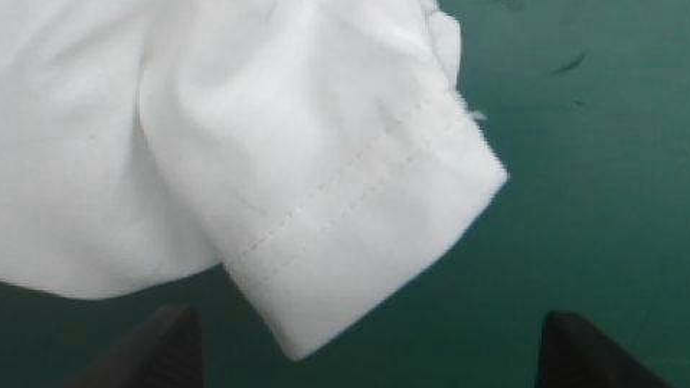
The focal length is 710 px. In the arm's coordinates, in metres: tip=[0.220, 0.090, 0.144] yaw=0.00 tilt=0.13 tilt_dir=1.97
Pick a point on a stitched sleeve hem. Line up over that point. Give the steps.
Stitched sleeve hem: at (378, 221)
Where the gripper would land: (372, 320)
Error right in the picture: about 0.001 m
Error up in the picture: about 0.019 m
Picture right, in the arm's axes = (cos(yaw), sin(yaw)) = (cos(0.00), sin(0.00)) = (1.000, 0.000)
Picture up, in the arm's axes = (-sin(yaw), cos(yaw)) = (0.000, 1.000)
Move = error right * picture right + error up * picture up = 0.001 * (1.000, 0.000) + 0.019 * (0.000, 1.000) = (0.001, 0.019) m
New position = tip + move = (0.220, 0.090) + (0.001, 0.019) = (0.221, 0.109) m
Distance to move = sqrt(0.001^2 + 0.019^2) = 0.019 m
Lined up already (within 0.02 m)? 0.019 < 0.02, so yes
